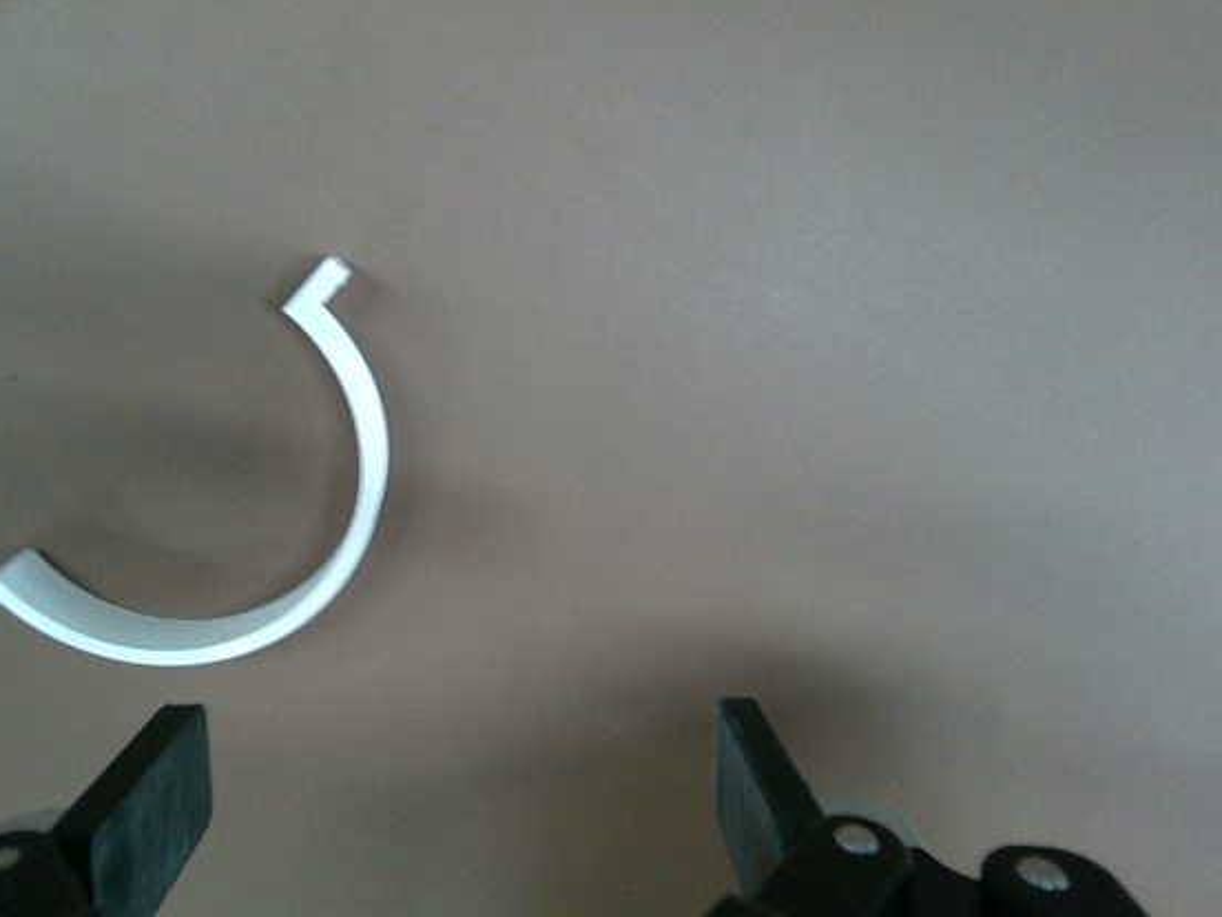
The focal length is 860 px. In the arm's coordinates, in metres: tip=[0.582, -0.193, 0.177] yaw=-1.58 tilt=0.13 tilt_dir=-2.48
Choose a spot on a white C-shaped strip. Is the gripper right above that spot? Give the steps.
White C-shaped strip: at (29, 585)
Going straight down, the gripper lands at: (457, 465)
Error right in the picture: about -0.163 m
Error up in the picture: about -0.036 m
Picture right, in the arm's axes = (cos(yaw), sin(yaw)) = (cos(-1.58), sin(-1.58)) = (-0.009, -1.000)
Picture up, in the arm's axes = (-sin(yaw), cos(yaw)) = (1.000, -0.009)
Move = error right * picture right + error up * picture up = -0.163 * (-0.009, -1.000) + (-0.036) * (1.000, -0.009) = (-0.035, 0.163) m
New position = tip + move = (0.582, -0.193) + (-0.035, 0.163) = (0.547, -0.030) m
Length of the move = sqrt((-0.035)^2 + 0.163^2) = 0.167 m
Lined up (within 0.02 m)? 0.167 >= 0.02, so no
